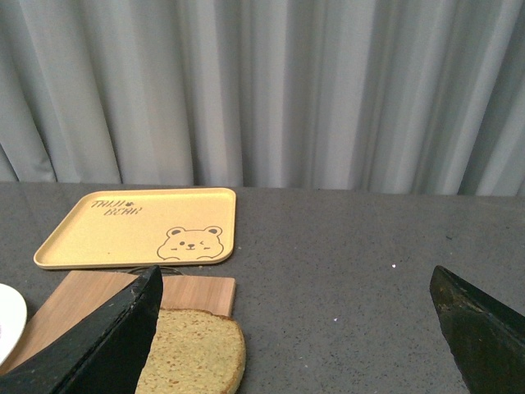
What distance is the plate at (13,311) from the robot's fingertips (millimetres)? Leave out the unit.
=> 445
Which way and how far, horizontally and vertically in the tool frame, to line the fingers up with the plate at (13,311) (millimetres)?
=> left 314; down 246
